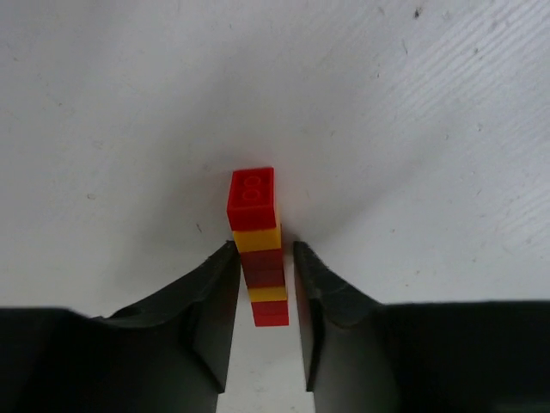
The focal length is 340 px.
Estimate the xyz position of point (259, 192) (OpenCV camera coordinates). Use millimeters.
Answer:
(-6, -7, 117)

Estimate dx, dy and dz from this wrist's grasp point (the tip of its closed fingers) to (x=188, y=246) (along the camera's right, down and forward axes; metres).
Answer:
(-0.034, -0.001, 0.001)

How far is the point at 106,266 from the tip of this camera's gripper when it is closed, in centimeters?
7.6

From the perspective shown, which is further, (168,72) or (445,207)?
(445,207)

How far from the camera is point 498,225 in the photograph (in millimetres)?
142

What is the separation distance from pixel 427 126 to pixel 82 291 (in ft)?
0.568

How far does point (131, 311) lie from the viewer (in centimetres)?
7.5

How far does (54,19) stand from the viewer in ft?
0.336

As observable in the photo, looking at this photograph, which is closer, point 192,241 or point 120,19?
point 120,19

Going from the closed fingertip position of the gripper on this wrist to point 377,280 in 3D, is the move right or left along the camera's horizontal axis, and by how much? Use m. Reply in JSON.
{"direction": "right", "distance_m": 0.053}

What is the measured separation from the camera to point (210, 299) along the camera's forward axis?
8.7 cm

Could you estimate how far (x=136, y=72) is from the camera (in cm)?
11.1

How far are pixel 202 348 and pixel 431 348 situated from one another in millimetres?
57

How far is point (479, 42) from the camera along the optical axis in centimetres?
10.4

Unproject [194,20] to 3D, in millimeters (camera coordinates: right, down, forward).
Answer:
(-25, -58, 102)

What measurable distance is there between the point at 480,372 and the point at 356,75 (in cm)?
10.0

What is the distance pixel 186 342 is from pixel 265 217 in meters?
0.056

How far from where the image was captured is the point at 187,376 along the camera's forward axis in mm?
67

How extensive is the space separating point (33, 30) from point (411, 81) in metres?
0.122

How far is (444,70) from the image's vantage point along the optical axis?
0.109m

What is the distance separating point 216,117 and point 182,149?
0.018 metres

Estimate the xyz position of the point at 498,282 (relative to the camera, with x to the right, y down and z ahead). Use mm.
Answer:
(106, 34, 159)

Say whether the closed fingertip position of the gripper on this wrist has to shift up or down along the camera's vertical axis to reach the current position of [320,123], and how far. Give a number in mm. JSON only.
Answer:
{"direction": "up", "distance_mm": 47}

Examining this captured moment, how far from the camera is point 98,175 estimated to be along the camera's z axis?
131 mm

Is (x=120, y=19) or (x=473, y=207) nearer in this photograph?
(x=120, y=19)
